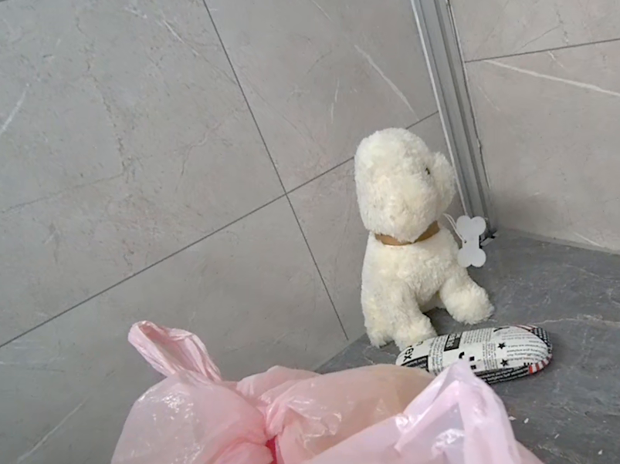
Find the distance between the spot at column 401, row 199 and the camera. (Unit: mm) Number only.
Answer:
513
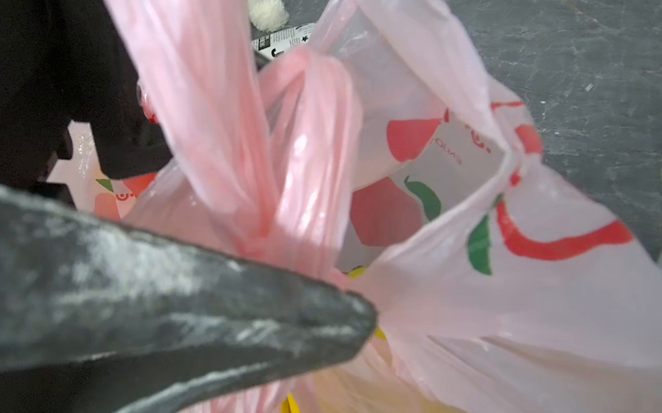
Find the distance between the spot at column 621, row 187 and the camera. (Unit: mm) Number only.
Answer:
331
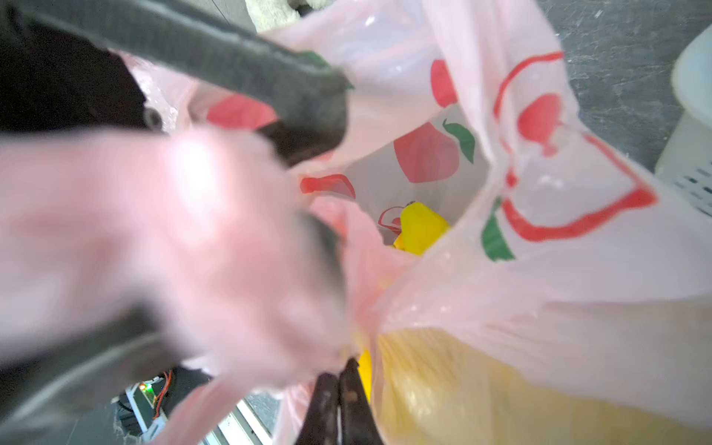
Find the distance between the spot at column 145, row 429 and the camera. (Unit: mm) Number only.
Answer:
319
